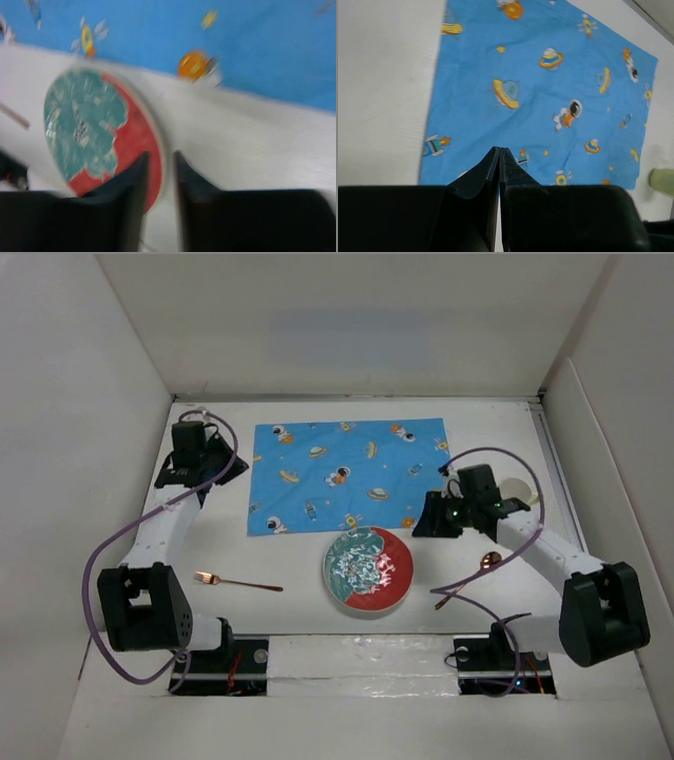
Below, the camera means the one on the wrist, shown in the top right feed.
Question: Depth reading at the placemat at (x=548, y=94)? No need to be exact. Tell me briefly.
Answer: Somewhere near 361 mm.

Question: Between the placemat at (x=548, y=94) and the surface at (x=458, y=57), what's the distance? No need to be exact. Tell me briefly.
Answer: ~166 mm

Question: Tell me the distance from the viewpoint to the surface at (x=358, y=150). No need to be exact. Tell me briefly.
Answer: 235 mm, roughly.

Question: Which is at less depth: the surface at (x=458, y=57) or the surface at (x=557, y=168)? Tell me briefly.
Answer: Looks like the surface at (x=458, y=57).

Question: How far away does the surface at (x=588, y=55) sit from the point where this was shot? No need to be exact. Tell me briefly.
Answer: About 404 mm.

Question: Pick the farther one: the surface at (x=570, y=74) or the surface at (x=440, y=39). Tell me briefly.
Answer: The surface at (x=570, y=74) lies farther out.

